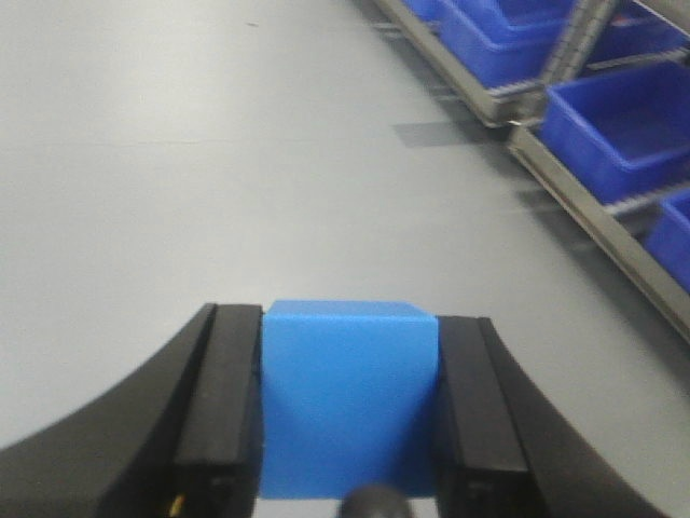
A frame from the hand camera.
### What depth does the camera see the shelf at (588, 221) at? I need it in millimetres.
~1440 mm.

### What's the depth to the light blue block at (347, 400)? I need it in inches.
~4.7 in.

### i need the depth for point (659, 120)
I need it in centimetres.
~159.2 cm.

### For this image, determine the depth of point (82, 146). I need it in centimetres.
~151.3 cm.

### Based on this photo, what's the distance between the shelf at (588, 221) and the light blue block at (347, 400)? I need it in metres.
~1.489 m.

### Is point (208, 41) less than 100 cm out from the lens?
No.

